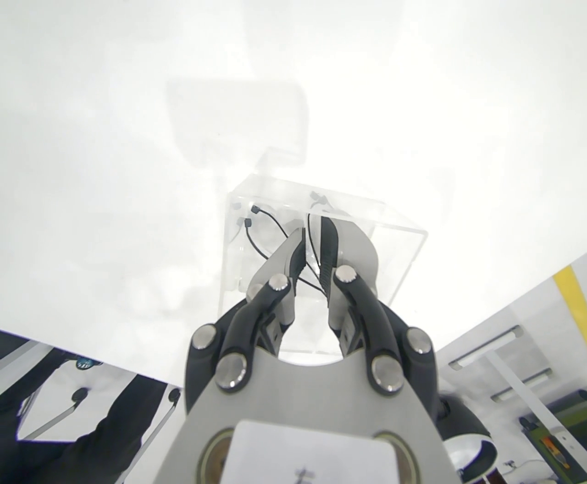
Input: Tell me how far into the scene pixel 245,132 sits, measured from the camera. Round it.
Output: Pixel 245,132 lies at roughly 4 inches from the camera.
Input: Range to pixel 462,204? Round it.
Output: The photo places pixel 462,204 at a depth of 6 inches.
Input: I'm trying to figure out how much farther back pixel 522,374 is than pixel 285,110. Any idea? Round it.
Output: Taking pixel 285,110 as the reference, pixel 522,374 is farther away by 55 inches.
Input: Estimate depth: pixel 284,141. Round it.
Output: The z-distance from the camera to pixel 284,141 is 5 inches.
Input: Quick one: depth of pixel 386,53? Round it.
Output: In this image, the depth of pixel 386,53 is roughly 4 inches.
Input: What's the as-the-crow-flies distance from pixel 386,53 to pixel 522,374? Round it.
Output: The distance from pixel 386,53 to pixel 522,374 is 94 inches.
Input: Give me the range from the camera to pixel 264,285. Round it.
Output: The camera sees pixel 264,285 at a depth of 3 inches.
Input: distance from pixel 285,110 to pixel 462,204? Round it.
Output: The estimated distance from pixel 462,204 to pixel 285,110 is 5 inches.
